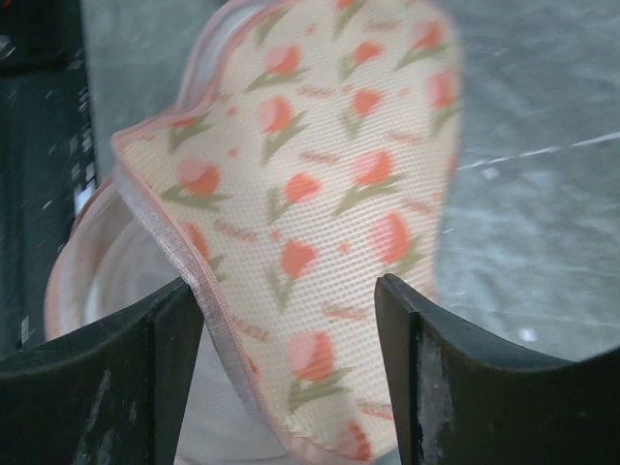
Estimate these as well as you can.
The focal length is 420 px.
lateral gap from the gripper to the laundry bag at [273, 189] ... Left by 1.1 centimetres
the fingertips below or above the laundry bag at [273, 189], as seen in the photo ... Below
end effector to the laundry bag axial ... 7.6 centimetres
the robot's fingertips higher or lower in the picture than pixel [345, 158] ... Lower
